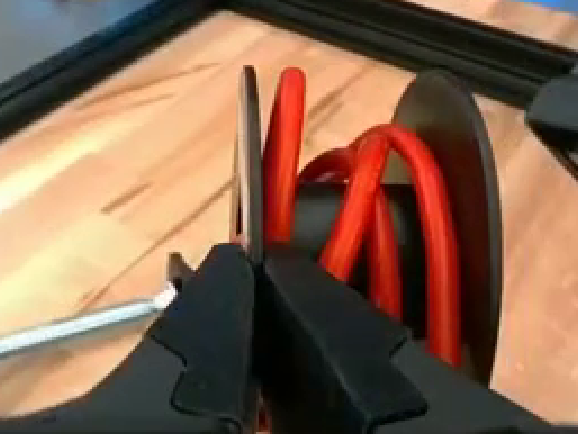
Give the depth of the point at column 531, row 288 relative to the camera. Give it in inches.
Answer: The point at column 531, row 288 sits about 16.1 inches away.
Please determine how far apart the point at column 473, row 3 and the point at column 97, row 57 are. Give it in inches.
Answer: Roughly 13.4 inches.
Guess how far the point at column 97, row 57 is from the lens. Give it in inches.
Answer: The camera is 20.8 inches from the point at column 97, row 57.
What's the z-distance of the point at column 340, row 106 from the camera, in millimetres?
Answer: 528 millimetres from the camera.
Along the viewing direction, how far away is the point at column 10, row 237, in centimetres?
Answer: 39.3 centimetres.
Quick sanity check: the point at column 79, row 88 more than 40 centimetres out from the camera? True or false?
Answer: true
